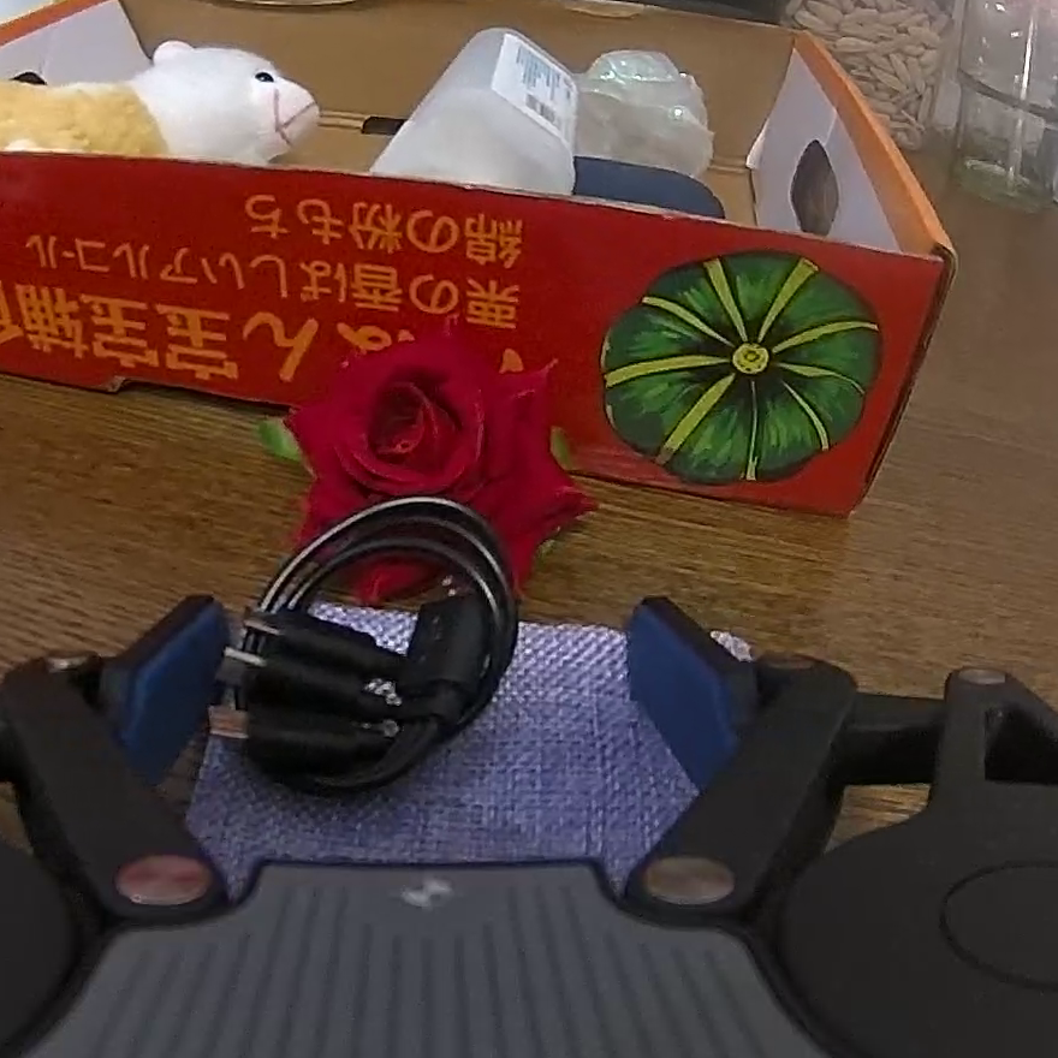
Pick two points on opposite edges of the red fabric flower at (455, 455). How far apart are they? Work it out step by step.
True span ≈ 5.7 cm
Endpoints: (288, 423), (570, 478)
Span in the image = √((570 − 288)² + (478 − 423)²) = 287 px
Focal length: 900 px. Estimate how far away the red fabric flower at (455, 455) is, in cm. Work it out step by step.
Depth = focal length × true span / span in the image = 900 × 5.7 / 287 = 17.9 cm
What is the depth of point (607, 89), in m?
0.303
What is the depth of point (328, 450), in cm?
17.3
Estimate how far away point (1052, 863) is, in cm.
4.9
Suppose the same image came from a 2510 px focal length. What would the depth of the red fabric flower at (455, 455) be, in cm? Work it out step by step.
Depth = focal length × true span / span in the image = 2510 × 5.7 / 287 = 49.9 cm
